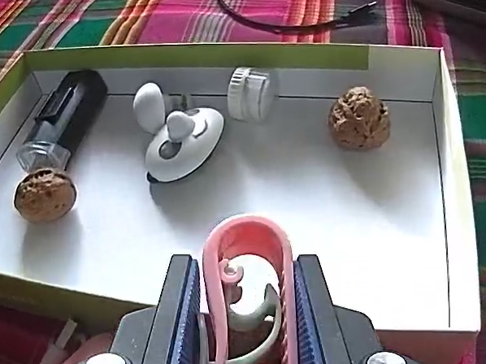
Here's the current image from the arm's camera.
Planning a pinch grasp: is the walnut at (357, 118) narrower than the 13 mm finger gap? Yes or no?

No

